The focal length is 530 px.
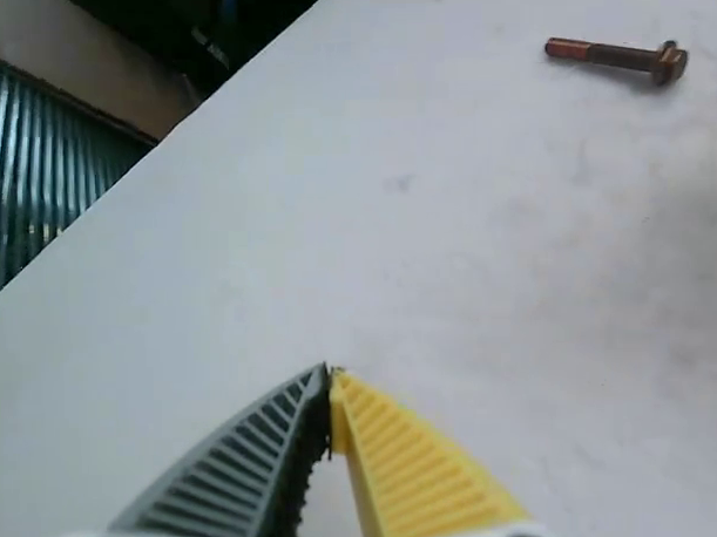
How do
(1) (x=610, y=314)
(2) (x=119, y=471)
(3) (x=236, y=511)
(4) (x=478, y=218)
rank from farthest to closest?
(2) (x=119, y=471), (4) (x=478, y=218), (1) (x=610, y=314), (3) (x=236, y=511)

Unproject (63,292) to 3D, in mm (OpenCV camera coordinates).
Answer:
(-278, 23, 504)

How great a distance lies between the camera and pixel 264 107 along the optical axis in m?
0.43

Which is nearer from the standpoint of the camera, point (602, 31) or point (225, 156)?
point (602, 31)

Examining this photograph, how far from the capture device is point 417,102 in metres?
0.34

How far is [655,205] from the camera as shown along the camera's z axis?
9.27 inches

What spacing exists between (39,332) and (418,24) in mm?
433

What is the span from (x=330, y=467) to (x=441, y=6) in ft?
0.98

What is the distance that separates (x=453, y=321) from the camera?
267 millimetres

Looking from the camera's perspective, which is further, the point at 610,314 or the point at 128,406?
the point at 128,406

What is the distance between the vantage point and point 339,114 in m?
0.37

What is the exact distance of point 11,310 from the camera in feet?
1.81

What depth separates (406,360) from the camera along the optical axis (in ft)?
0.90

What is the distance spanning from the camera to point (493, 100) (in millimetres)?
305

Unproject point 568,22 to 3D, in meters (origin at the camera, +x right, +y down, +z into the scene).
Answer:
(0.117, -0.137, 0.296)

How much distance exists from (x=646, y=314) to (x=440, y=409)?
0.10 m

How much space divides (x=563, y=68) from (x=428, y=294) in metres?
0.14
